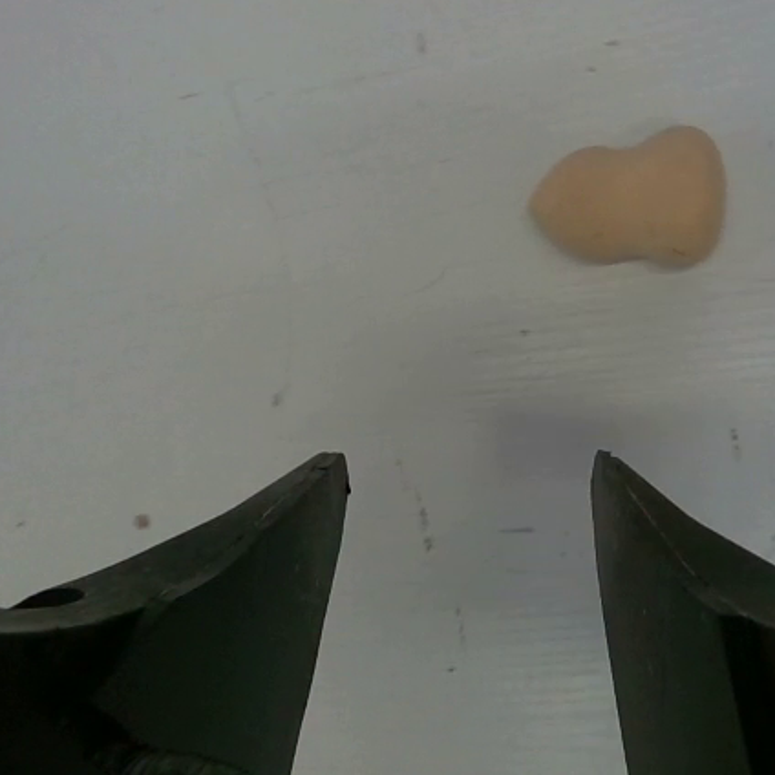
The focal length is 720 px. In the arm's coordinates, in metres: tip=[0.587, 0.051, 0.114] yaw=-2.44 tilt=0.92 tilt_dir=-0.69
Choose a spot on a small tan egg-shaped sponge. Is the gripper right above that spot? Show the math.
Small tan egg-shaped sponge: at (649, 200)
Where the gripper would land: (540, 449)
Offset right in the picture ≈ 0.036 m
Offset up in the picture ≈ 0.070 m
Picture right, in the arm's axes = (cos(yaw), sin(yaw)) = (cos(-2.44), sin(-2.44)) = (-0.764, -0.645)
Picture up, in the arm's axes = (-sin(yaw), cos(yaw)) = (0.645, -0.764)
Move = offset right × picture right + offset up × picture up = 0.036 × (-0.764, -0.645) + 0.070 × (0.645, -0.764) = (0.018, -0.077) m
Target = tip + move = (0.587, 0.051) + (0.018, -0.077) = (0.605, -0.026) m
Length of the move = √(0.018² + (-0.077)²) = 0.079 m
Lined up (within 0.02 m)? 0.079 ≥ 0.02, so no
